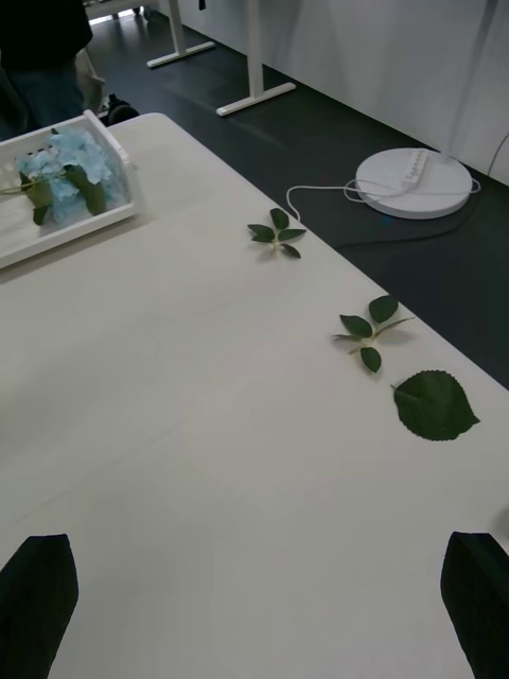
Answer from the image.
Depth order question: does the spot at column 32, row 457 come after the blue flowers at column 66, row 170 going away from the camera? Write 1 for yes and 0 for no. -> 0
